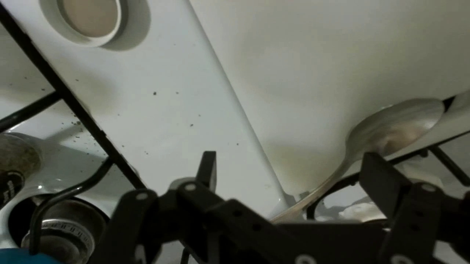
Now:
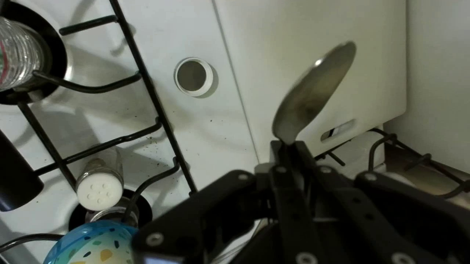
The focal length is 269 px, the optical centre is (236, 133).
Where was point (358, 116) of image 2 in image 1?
out of view
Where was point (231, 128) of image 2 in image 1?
[200, 105]
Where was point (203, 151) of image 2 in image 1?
[155, 147]
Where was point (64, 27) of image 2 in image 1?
out of view
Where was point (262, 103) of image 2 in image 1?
[259, 50]
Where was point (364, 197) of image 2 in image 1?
on the gripper
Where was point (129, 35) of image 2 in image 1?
out of view
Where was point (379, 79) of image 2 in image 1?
out of view
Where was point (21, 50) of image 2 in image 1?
out of view
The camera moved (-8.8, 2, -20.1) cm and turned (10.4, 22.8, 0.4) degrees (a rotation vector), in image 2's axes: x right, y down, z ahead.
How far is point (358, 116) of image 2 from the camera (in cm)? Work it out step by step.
In image 1: out of view, so can't triangulate
Depth by eye ≈ 44.4 cm
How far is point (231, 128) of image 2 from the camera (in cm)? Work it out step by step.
In image 1: (200, 105)
Lens distortion: small
Corrected for the turn = (200, 105) rotated by (-10.4, -22.8, -0.4) degrees = (78, 155)
Parallax in x = 78 − 231 = -153 px
Pixels from centre = 78 − 236 = -158 px
Depth = (focal length × move right − pixels from centre × move ahead) / parallax = (269 × (-8.8) − (-158) × (-20.1)) / (-153) = (-2367.2 − 3175.8) / (-153) = -5543 / (-153) = 36.2 cm
